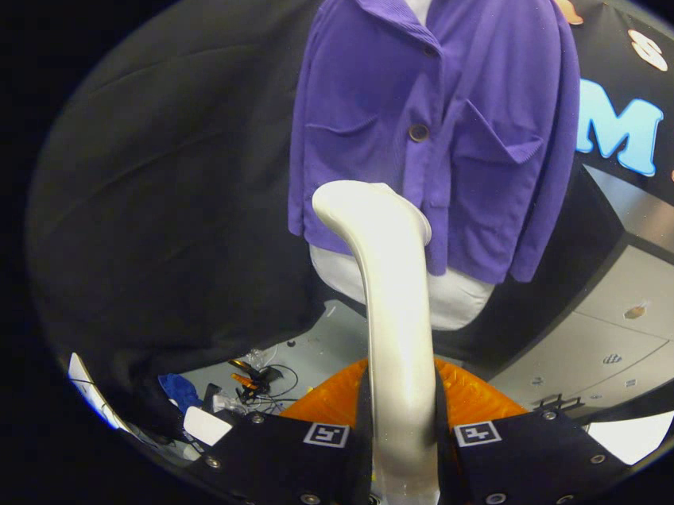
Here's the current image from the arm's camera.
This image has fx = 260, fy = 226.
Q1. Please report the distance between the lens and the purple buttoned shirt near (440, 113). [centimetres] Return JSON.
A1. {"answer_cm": 21.7}

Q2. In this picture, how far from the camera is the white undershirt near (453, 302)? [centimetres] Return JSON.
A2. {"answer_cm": 34.3}

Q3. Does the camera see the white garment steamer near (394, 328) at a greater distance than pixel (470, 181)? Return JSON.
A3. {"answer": false}

